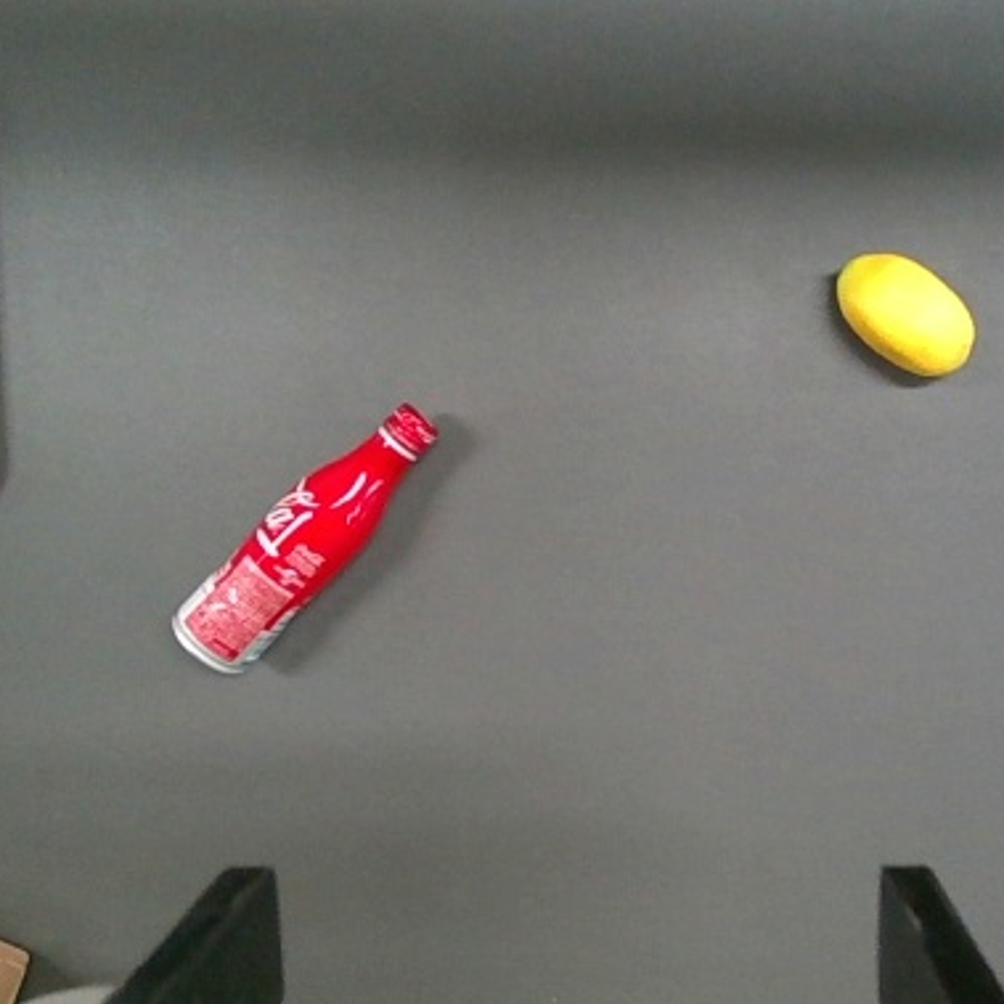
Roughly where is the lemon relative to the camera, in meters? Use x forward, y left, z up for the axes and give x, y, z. (0.540, -0.138, 0.110)
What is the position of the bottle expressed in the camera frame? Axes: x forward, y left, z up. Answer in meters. (0.550, 0.174, -0.007)
